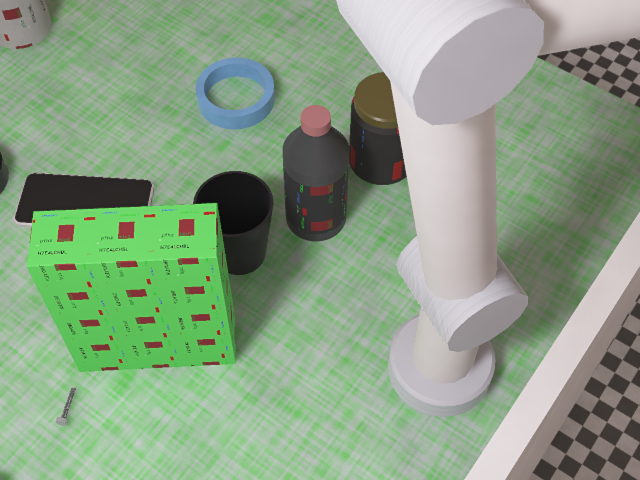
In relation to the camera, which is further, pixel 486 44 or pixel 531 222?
pixel 531 222

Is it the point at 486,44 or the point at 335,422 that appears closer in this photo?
the point at 486,44

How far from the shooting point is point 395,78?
0.501 m

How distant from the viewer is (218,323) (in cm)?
90.3

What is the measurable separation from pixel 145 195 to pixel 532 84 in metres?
0.502

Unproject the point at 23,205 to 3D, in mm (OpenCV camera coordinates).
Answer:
(-339, -39, 1079)

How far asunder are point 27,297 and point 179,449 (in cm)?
24.8

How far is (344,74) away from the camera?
3.934 feet

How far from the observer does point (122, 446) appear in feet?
3.063

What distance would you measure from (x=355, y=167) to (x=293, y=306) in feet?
0.618

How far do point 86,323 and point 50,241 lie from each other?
0.110m

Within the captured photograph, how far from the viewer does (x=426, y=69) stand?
474 mm

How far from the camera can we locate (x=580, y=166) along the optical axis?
1121 millimetres

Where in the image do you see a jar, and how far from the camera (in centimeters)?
(375,133), 102.2 centimeters

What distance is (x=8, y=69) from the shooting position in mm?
1203

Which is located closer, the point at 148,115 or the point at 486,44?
the point at 486,44

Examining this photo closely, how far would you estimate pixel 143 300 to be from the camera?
0.858 m

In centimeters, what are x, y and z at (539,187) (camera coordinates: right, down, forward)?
(25.7, -6.1, 110.4)
